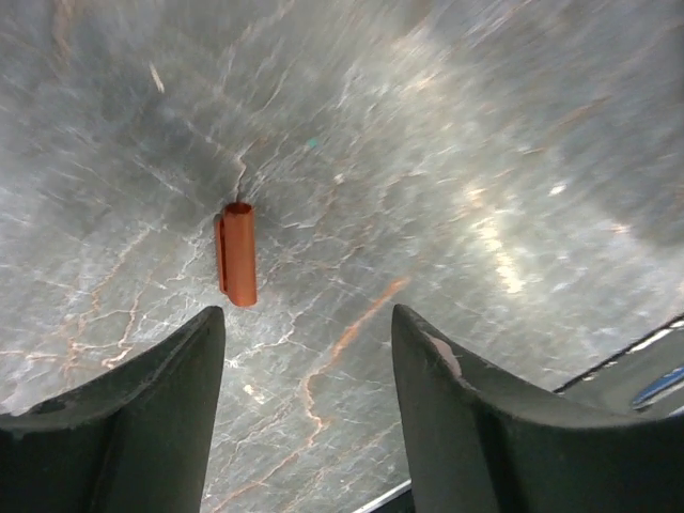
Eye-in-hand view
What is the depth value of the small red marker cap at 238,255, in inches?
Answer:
Somewhere near 6.8 in.
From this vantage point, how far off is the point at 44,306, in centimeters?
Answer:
About 16.6 cm from the camera.
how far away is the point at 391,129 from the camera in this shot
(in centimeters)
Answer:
Close to 17.3 cm.
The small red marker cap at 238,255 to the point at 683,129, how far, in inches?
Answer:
8.2 in or so.
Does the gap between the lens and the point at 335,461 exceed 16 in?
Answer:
no
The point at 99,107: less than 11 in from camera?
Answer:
yes
